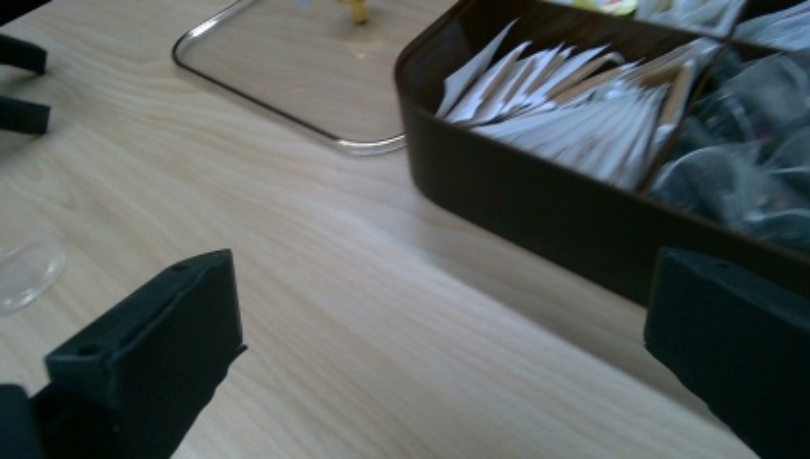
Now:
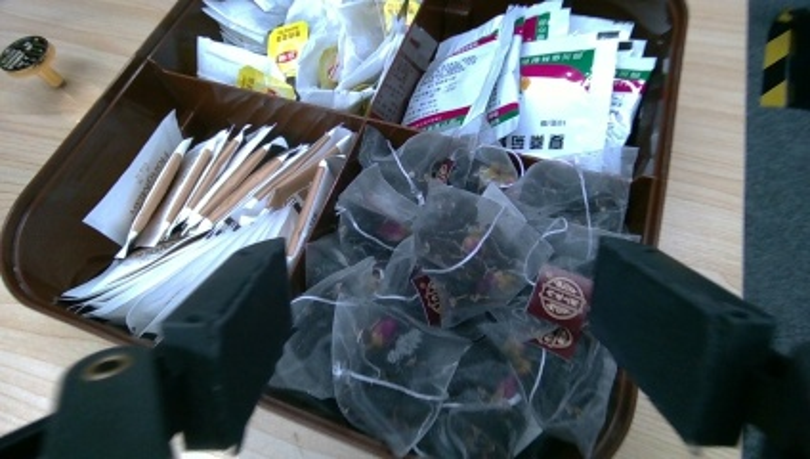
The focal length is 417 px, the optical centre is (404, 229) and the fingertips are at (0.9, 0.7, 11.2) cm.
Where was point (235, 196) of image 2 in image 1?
[577, 89]
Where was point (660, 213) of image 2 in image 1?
out of view
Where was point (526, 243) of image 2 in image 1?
out of view
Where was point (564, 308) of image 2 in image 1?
out of view
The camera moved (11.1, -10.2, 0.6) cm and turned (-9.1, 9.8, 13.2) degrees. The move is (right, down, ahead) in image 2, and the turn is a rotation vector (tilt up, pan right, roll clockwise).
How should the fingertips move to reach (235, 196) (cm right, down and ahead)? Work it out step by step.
Match in image 1: (577, 89)
Lens distortion: small
With the camera's turn undone = (577, 89) rotated by (9.1, -9.8, -13.2) degrees = (464, -10)
Disparity in x = 464 - 235 = 229 px
Pixels from centre = 464 - 404 = 60 px
Depth = (focal length * move right - pixels from centre * move ahead) / disparity = (417 * 11.1 - 60 * 0.6) / 229 = (4628.7 - 36) / 229 = 4592.7 / 229 = 20.1 cm
Right of the camera = (x - centre x) * depth / focal length = (235 - 404) * 20.1 / 417 = -8.1 cm
Down from the camera = (y - centre y) * depth / focal length = (196 - 229) * 20.1 / 417 = -1.6 cm
Offset = (right, down, depth) - fingertips = (-8.1, -1.6, 20.1) - (0.9, 0.7, 11.2) = (-9.0, -2.3, 8.9) cm
Would the fingertips close on that exact spot? no
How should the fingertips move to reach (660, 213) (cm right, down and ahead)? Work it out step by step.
Match in image 1: out of view, so can't triangulate
Depth by eye: about 15.4 cm
Right of the camera = (x - centre x) * depth / focal length = (660 - 404) * 15.4 / 417 = 9.5 cm
Down from the camera = (y - centre y) * depth / focal length = (213 - 229) * 15.4 / 417 = -0.6 cm
Offset = (right, down, depth) - fingertips = (9.5, -0.6, 15.4) - (0.9, 0.7, 11.2) = (8.6, -1.3, 4.2) cm
Would the fingertips close on that exact spot? no
